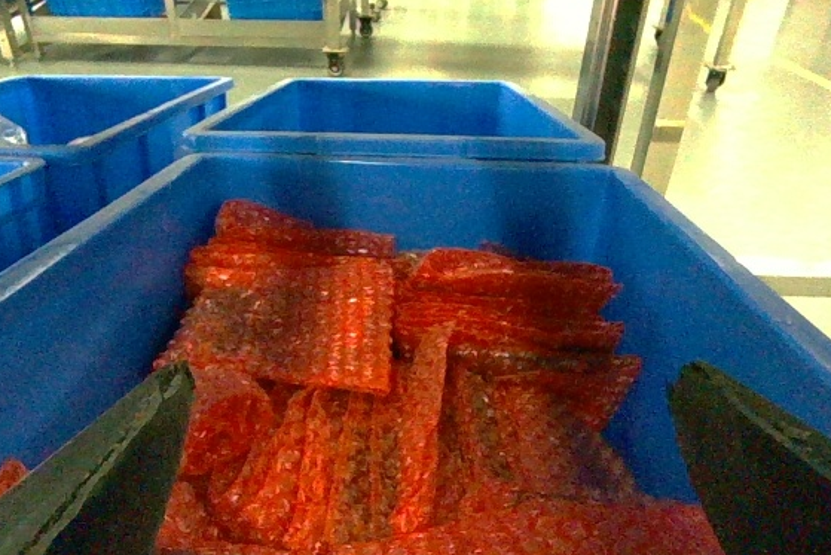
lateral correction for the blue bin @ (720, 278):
Right
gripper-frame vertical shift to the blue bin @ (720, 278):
8.8 centimetres down
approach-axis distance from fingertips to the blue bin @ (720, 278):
16.8 centimetres
